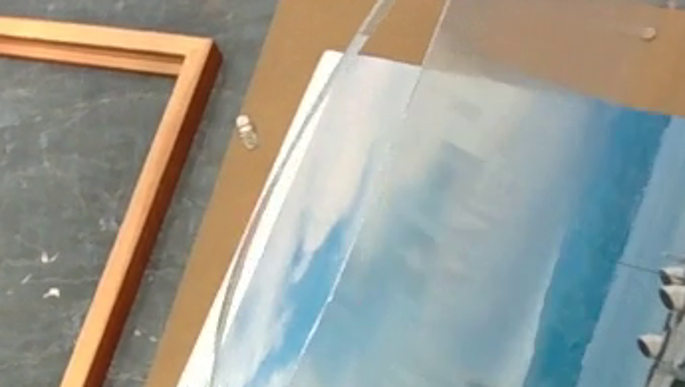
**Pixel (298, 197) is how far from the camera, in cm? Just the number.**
48.6

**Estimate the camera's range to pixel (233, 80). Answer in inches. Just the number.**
20.9

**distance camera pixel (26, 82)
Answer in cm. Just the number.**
57.0

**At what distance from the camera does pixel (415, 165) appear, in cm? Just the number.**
47.6

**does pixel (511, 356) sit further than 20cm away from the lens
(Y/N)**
Y.

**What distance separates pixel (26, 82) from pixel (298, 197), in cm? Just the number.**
22.0

